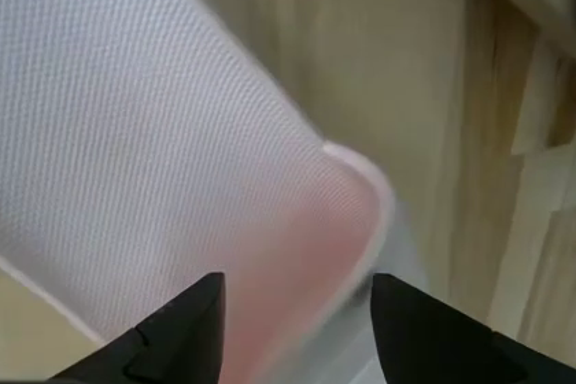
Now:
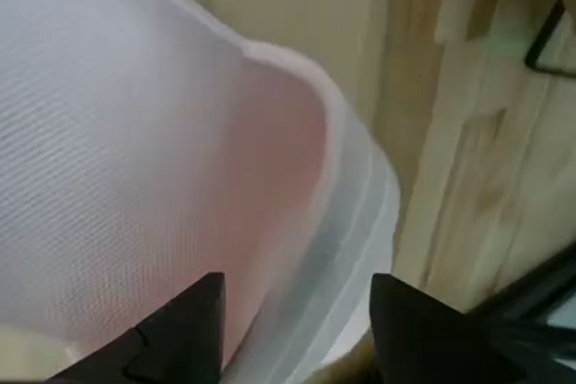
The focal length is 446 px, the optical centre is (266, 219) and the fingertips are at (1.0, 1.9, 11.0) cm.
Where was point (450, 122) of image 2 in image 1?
[535, 218]
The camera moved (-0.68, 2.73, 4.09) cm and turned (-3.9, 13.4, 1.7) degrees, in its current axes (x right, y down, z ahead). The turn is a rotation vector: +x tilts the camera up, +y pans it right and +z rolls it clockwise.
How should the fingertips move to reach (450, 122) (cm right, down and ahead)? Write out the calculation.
Same point in image 1: (535, 218)
Lens distortion: small
Corrected for the turn = (535, 218) rotated by (3.9, -13.4, -1.7) degrees = (408, 183)
Parallax in y = 183 − 122 = 61 px
Pixels from centre = 183 − 219 = -36 px
Depth = (focal length × move down − pixels from centre × move ahead) ÷ parallax = (446 × 2.73 − (-36) × 4.09) ÷ 61 = (1217.58 − (-147.24)) ÷ 61 = 1364.82 ÷ 61 = 22.4 cm
Right of the camera = (x − centre x) × depth ÷ focal length = (450 − 266) × 22.4 ÷ 446 = 9.2 cm
Down from the camera = (y − centre y) × depth ÷ focal length = (122 − 219) × 22.4 ÷ 446 = -4.9 cm
From the fingertips = (right, down, depth) − fingertips = (9.2, -4.9, 22.4) − (1.0, 1.9, 11.0) = (8.2, -6.8, 11.4) cm
Would closing now pinch that exact spot? no
